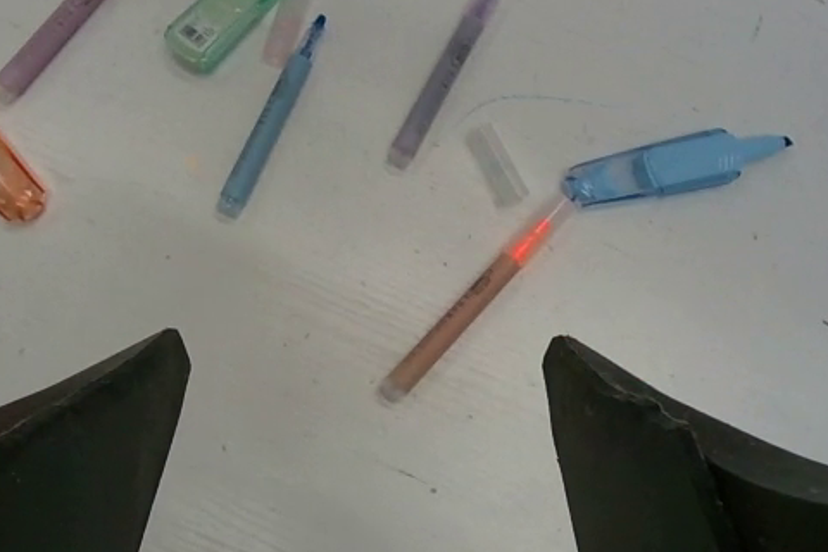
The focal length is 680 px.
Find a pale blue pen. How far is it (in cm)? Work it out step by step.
Location: (240, 185)
Endpoints: (225, 216), (321, 16)
Span in pixels = √((321 − 225)² + (216 − 16)²) = 222 px
Real span ≈ 10.7 cm
Distance = focal length × real span ÷ span in pixels = 680 × 10.7 ÷ 222 = 32.8 cm
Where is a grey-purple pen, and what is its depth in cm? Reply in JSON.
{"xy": [52, 35], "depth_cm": 30.6}
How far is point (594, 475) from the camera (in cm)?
11.8
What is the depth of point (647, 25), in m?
0.340
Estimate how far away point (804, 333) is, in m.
0.312
